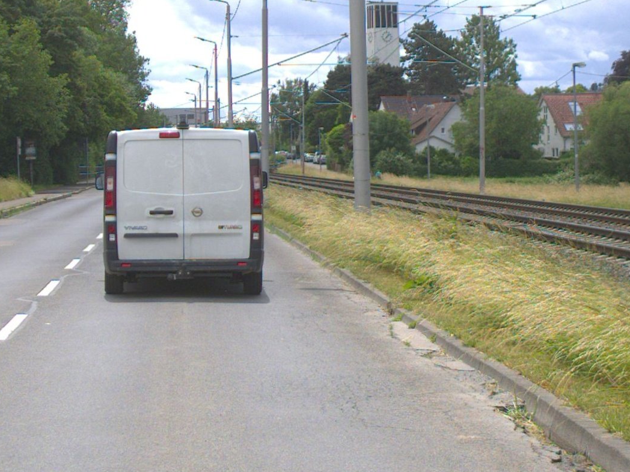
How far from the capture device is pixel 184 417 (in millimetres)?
12589

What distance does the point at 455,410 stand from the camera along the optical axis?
13.2m

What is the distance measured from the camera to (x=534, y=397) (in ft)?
43.2

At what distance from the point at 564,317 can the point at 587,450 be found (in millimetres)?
1463

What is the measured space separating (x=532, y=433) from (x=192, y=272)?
1047cm

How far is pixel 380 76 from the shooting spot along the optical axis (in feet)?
97.1

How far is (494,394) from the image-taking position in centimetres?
1405

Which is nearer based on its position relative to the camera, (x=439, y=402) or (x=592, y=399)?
(x=592, y=399)

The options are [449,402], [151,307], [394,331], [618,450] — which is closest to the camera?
[618,450]

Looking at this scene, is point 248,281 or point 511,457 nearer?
point 511,457

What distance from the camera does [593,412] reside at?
1214 centimetres

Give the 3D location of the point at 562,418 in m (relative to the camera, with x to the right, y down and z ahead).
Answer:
(1.47, 1.08, 12.42)

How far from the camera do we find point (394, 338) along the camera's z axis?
18.7m

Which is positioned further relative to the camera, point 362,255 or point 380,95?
point 380,95

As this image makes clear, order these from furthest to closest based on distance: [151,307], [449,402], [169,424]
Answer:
1. [151,307]
2. [449,402]
3. [169,424]

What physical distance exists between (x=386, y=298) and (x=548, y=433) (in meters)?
11.3

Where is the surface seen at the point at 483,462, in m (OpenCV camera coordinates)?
(0.88, 1.18, 10.91)

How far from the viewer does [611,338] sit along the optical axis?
1160 cm

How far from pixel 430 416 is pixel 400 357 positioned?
3900 millimetres

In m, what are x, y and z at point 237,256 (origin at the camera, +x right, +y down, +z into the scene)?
(-0.85, 0.22, 22.65)

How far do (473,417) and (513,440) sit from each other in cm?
92

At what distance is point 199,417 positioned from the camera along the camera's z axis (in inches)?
497

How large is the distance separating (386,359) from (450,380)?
5.39ft
